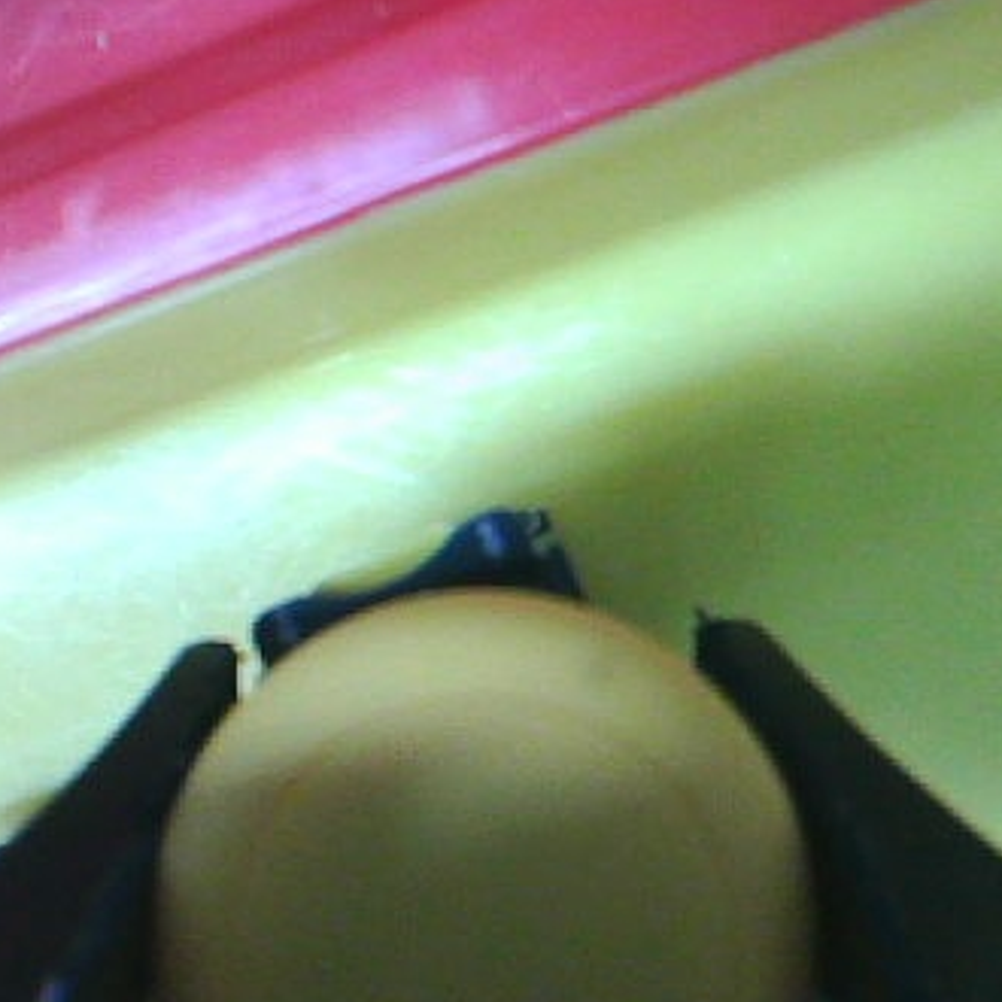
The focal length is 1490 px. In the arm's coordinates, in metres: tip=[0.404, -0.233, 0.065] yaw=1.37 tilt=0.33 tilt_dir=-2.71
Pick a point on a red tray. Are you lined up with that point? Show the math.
Red tray: pixel (4, 65)
Spot straight below the gripper: (496, 752)
Error right in the picture ≈ -0.063 m
Error up in the picture ≈ 0.060 m
Picture right, in the arm's axes = (cos(yaw), sin(yaw)) = (cos(1.37), sin(1.37)) = (0.199, 0.980)
Picture up, in the arm's axes = (-sin(yaw), cos(yaw)) = (-0.980, 0.199)
Move = error right · picture right + error up · picture up = -0.063 · (0.199, 0.980) + 0.060 · (-0.980, 0.199) = (-0.071, -0.050) m
New position = tip + move = (0.404, -0.233) + (-0.071, -0.050) = (0.333, -0.283) m
Length of the move = √((-0.071)² + (-0.050)²) = 0.087 m
Lined up (within 0.02 m)? 0.087 ≥ 0.02, so no
